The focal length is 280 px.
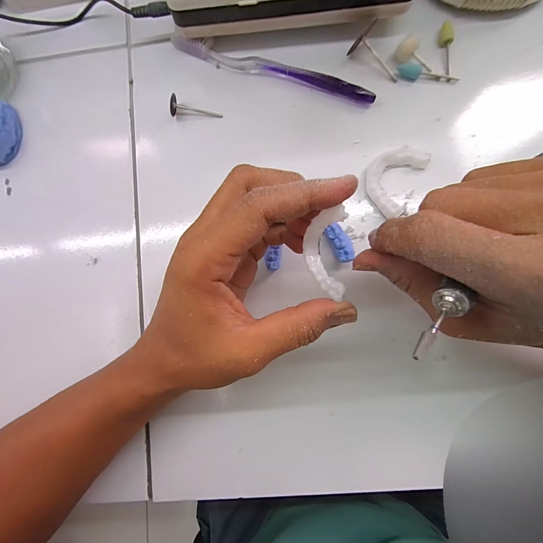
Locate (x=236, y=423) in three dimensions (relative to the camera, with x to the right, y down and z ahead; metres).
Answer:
(-0.030, 0.129, 0.238)

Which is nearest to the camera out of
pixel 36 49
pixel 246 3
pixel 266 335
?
pixel 266 335

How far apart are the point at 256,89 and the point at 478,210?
8.37 inches

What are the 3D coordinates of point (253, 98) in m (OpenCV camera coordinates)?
(-0.016, -0.155, 0.251)

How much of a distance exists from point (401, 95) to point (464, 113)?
52 mm

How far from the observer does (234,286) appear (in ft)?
0.634

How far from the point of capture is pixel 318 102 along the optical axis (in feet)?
0.798

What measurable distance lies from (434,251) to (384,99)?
0.603 feet

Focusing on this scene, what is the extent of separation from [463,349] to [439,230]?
5.34 inches

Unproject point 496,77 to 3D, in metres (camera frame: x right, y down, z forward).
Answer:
(0.186, -0.160, 0.232)

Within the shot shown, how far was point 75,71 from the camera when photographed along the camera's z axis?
0.505 m

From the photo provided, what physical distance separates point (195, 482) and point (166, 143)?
0.953ft

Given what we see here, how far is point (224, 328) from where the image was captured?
0.151 m

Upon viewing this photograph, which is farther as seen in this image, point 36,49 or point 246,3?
point 36,49

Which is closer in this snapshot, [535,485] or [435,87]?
[535,485]

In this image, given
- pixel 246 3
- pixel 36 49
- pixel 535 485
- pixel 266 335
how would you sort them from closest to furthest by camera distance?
1. pixel 266 335
2. pixel 535 485
3. pixel 246 3
4. pixel 36 49

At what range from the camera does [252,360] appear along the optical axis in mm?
148

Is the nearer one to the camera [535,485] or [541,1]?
[535,485]

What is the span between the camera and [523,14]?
0.768 ft

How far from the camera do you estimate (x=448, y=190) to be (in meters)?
0.137

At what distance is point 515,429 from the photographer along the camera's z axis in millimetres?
186

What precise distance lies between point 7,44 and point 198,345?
36.2 centimetres

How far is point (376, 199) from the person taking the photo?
8.81 inches
